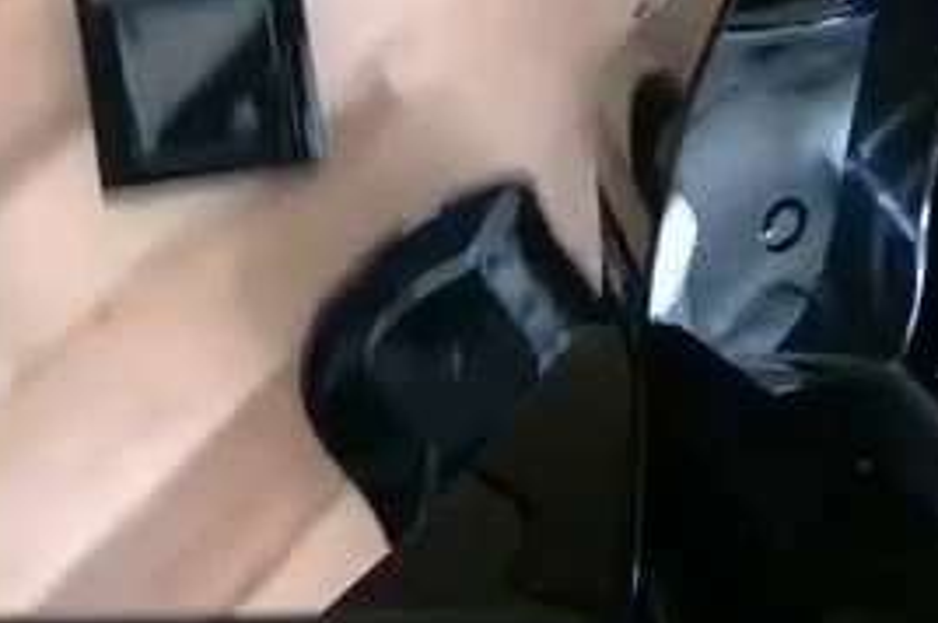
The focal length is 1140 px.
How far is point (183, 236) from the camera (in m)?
0.332
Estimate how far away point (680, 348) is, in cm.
9.9
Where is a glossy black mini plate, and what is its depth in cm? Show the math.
Location: (190, 36)
Endpoints: (90, 85), (305, 55)
Size in pixels = sqrt((305 - 90)^2 + (85 - 55)^2) = 217 px
Physical size ≈ 6.0 cm
Distance from the camera = focal length * physical size / size in pixels = 1140 * 6.0 / 217 = 31.5 cm
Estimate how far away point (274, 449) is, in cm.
33.5
